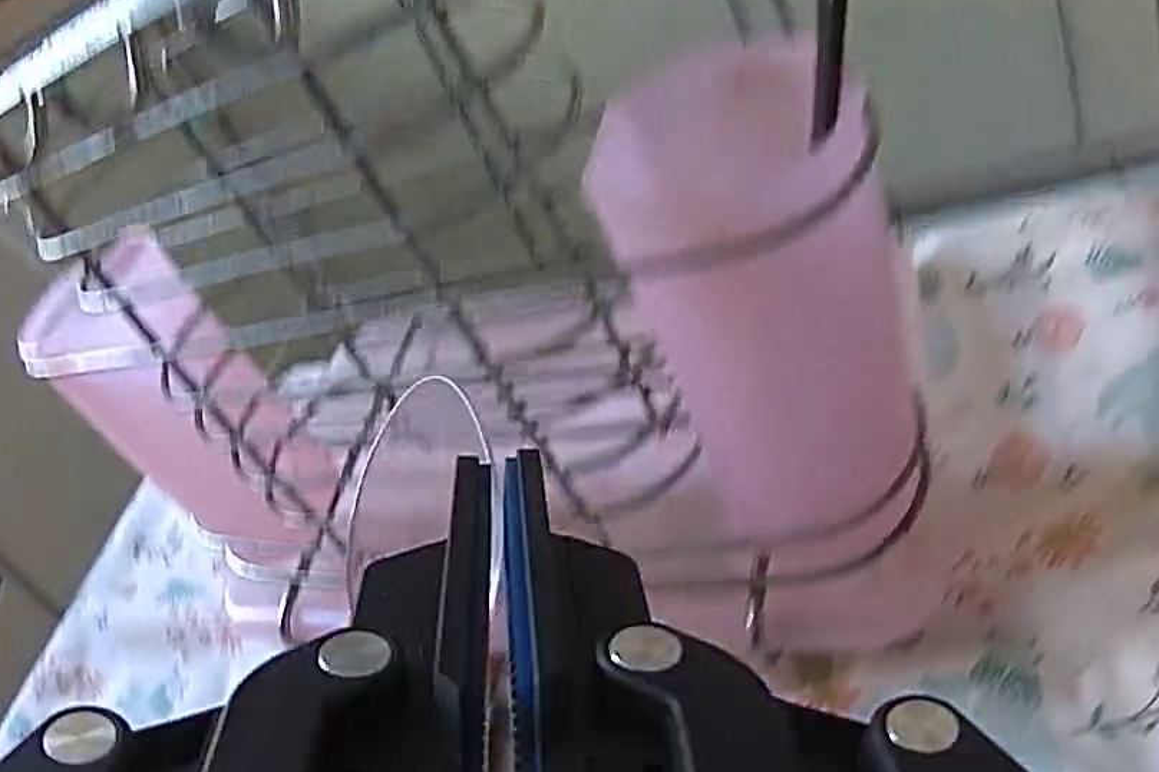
the pink cup near 756,246 physical width - 54mm.
range to the pink cup near 756,246 - 155mm.
